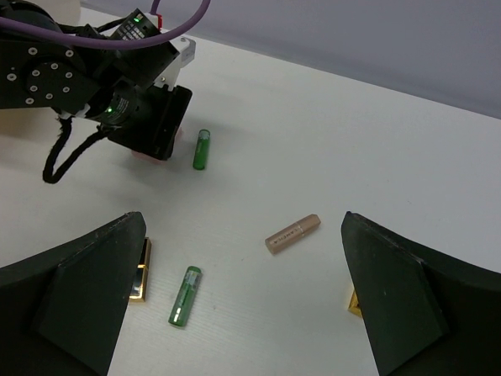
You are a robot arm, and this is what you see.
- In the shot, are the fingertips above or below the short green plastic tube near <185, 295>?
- above
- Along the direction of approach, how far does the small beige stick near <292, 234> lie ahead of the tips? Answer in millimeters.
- 143 mm
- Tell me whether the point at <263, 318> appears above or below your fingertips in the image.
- below
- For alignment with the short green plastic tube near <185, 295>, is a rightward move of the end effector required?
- no
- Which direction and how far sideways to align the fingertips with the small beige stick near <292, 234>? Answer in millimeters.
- 67 mm right
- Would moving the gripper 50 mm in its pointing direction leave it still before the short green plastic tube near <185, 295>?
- yes
